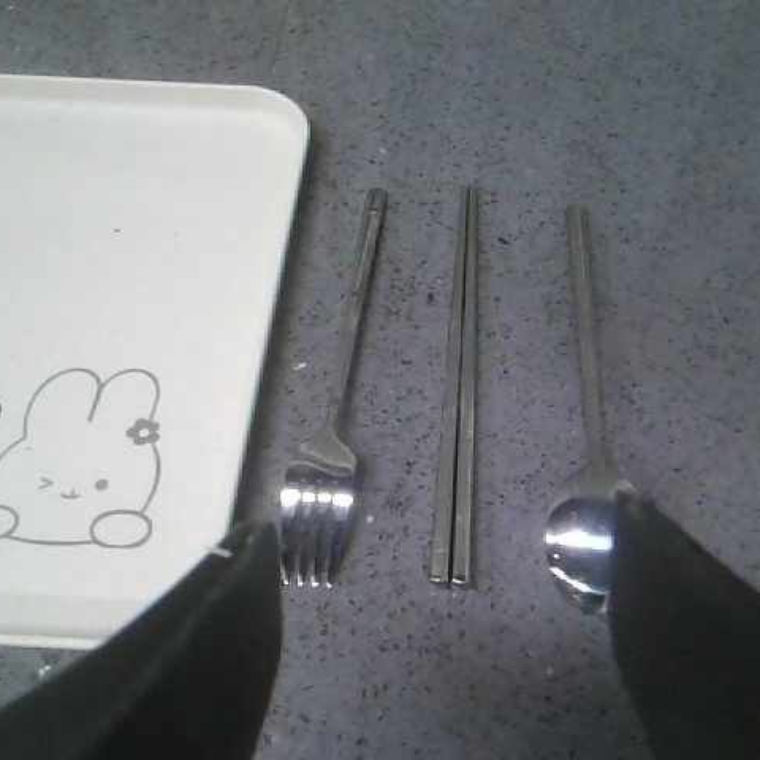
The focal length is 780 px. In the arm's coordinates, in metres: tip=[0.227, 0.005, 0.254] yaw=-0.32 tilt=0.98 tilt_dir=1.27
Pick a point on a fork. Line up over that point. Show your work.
Fork: pixel (319, 490)
Spot straight below the gripper: (471, 749)
Error right in the image ~ -0.051 m
Error up in the image ~ 0.082 m
Image right, in the arm's axes = (cos(yaw), sin(yaw)) = (cos(-0.32), sin(-0.32)) = (0.949, -0.315)
Image up, in the arm's axes = (-sin(yaw), cos(yaw)) = (0.315, 0.949)
Move = error right * image right + error up * image up = -0.051 * (0.949, -0.315) + 0.082 * (0.315, 0.949) = (-0.023, 0.094) m
Goal = tip + move = (0.227, 0.005) + (-0.023, 0.094) = (0.204, 0.099) m
Distance to move = sqrt((-0.023)**2 + 0.094**2) = 0.097 m
Already lined up (within 0.02 m)? 0.097 >= 0.02, so no
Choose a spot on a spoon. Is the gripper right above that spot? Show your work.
Spoon: pixel (578, 526)
Spot straight below the gripper: (471, 749)
Error right in the image ~ 0.040 m
Error up in the image ~ 0.069 m
Image right, in the arm's axes = (cos(yaw), sin(yaw)) = (cos(-0.32), sin(-0.32)) = (0.949, -0.315)
Image up, in the arm's axes = (-sin(yaw), cos(yaw)) = (0.315, 0.949)
Move = error right * image right + error up * image up = 0.040 * (0.949, -0.315) + 0.069 * (0.315, 0.949) = (0.060, 0.053) m
Goal = tip + move = (0.227, 0.005) + (0.060, 0.053) = (0.287, 0.058) m
Distance to move = sqrt(0.060**2 + 0.053**2) = 0.080 m
Lined up (within 0.02 m)? 0.080 >= 0.02, so no
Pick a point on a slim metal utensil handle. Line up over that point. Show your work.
Slim metal utensil handle: pixel (578, 230)
Spot straight below the gripper: (471, 749)
Error right in the image ~ 0.055 m
Error up in the image ~ 0.207 m
Image right, in the arm's axes = (cos(yaw), sin(yaw)) = (cos(-0.32), sin(-0.32)) = (0.949, -0.315)
Image up, in the arm's axes = (-sin(yaw), cos(yaw)) = (0.315, 0.949)
Move = error right * image right + error up * image up = 0.055 * (0.949, -0.315) + 0.207 * (0.315, 0.949) = (0.117, 0.179) m
Goal = tip + move = (0.227, 0.005) + (0.117, 0.179) = (0.344, 0.184) m
Distance to move = sqrt(0.117**2 + 0.179**2) = 0.214 m
Already lined up (within 0.02 m)? 0.214 >= 0.02, so no
